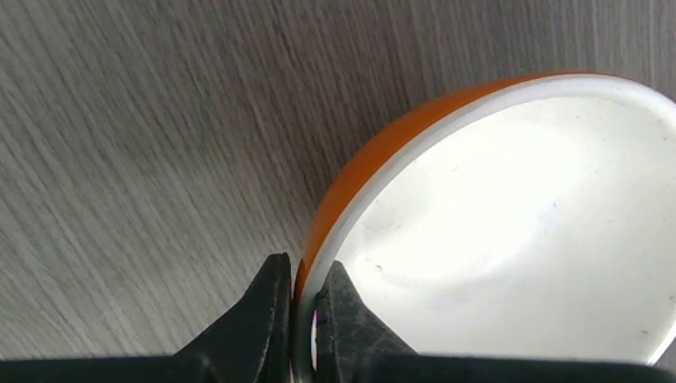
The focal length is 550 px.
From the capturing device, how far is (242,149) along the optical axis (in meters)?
0.167

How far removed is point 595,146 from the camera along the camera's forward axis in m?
0.150

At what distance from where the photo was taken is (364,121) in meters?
0.179

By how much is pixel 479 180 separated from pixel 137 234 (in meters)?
0.105

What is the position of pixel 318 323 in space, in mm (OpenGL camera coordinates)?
(-4, -23, -95)

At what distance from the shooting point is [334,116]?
174 millimetres

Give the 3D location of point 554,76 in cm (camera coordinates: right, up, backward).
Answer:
(4.4, 2.3, -11.3)

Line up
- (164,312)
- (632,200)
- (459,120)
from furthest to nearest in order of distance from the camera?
(164,312) > (632,200) > (459,120)

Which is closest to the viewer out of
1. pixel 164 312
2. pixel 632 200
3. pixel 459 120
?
pixel 459 120

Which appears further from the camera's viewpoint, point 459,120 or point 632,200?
point 632,200

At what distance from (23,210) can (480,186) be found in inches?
5.24

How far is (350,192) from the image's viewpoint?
113 millimetres

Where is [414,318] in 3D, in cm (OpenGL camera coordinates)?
(2.5, -4.1, -17.8)

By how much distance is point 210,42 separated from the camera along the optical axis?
151 millimetres

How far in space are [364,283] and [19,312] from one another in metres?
0.106

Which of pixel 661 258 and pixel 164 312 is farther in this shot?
pixel 164 312

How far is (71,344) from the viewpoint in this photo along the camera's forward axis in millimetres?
172

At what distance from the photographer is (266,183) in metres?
0.175

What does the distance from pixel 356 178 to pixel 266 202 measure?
0.069 metres

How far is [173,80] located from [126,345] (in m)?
0.091

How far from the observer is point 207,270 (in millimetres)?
180

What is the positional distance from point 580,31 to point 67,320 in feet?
0.647
